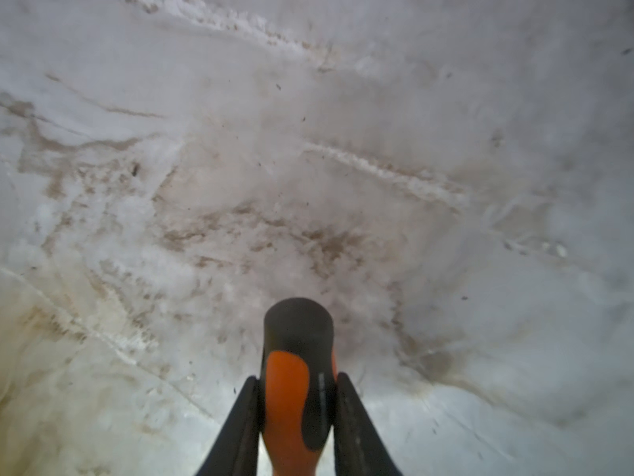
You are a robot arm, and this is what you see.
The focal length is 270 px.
Please compute the straight-line distance between the point at column 310, row 226 and the point at column 542, row 70.
[A] 14.3 inches
[B] 7.7 inches
[C] 4.1 inches
[C] 4.1 inches

What's the distance to the point at column 442, row 349 from the camera position?
[A] 4.4 inches
[B] 34.5 inches
[C] 17.4 inches
[D] 8.7 inches
[A] 4.4 inches

The point at column 542, row 70 — depth?
[A] 4.3 inches
[B] 0.4 inches
[C] 2.0 inches
[D] 0.9 inches
[A] 4.3 inches

At what distance from the camera does the point at column 310, row 226 appear?
[A] 4.4 inches
[B] 8.5 inches
[A] 4.4 inches

Give me the depth of the point at column 84, row 81.
[A] 2.5 inches
[B] 4.4 inches
[B] 4.4 inches

What's the length of the vector from the point at column 470, row 374 to the point at column 442, row 349? (Unit: inches)
0.5 inches

